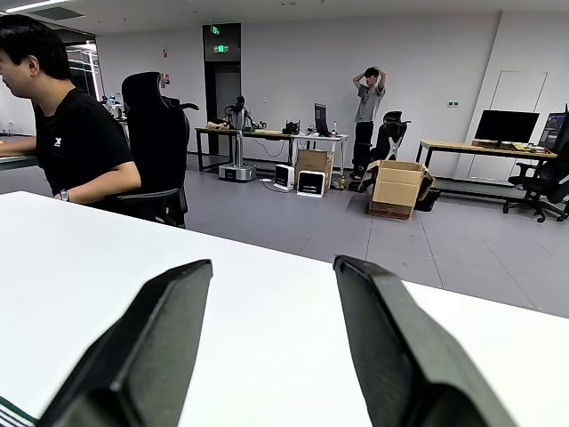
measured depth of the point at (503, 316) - 12 inches
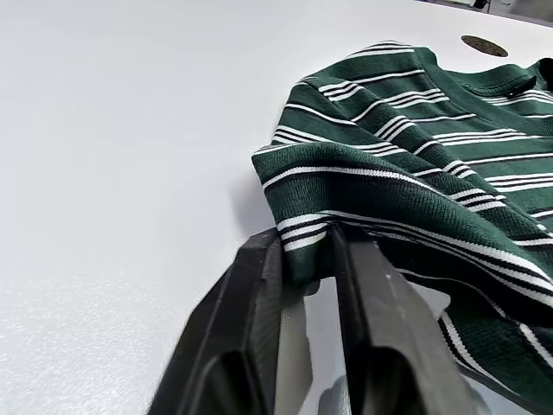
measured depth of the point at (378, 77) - 7 inches
